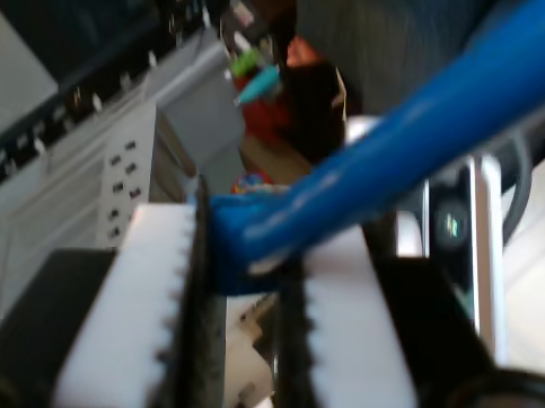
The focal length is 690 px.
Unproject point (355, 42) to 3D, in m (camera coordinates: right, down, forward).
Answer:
(0.134, -0.260, 1.119)

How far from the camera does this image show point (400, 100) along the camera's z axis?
45.50 inches

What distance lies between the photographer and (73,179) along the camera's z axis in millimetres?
3804

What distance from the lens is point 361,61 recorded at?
3.742 ft

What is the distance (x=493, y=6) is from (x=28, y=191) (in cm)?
325.5

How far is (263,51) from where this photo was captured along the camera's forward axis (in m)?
2.971

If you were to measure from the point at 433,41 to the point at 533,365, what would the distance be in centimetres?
88.4

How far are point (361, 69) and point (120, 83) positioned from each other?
0.755m

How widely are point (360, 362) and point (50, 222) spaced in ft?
12.584

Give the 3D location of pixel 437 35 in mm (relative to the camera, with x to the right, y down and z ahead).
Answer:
(241, -247, 1025)

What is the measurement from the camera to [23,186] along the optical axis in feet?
12.700

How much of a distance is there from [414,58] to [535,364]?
864 millimetres

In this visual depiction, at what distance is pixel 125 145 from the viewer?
151.08 inches

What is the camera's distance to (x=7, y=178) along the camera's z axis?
0.436 meters

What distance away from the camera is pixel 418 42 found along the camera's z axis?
1028mm

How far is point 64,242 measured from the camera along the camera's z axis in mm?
3641

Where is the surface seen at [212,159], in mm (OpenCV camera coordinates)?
(-398, -296, 4574)
